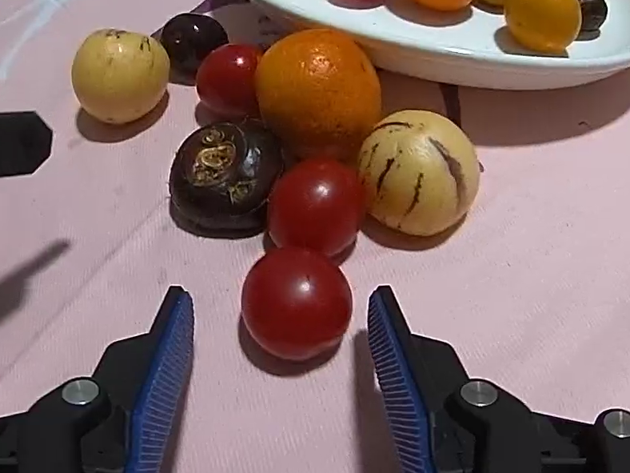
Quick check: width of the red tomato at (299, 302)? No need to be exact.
3 centimetres
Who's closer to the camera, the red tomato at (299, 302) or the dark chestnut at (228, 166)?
The red tomato
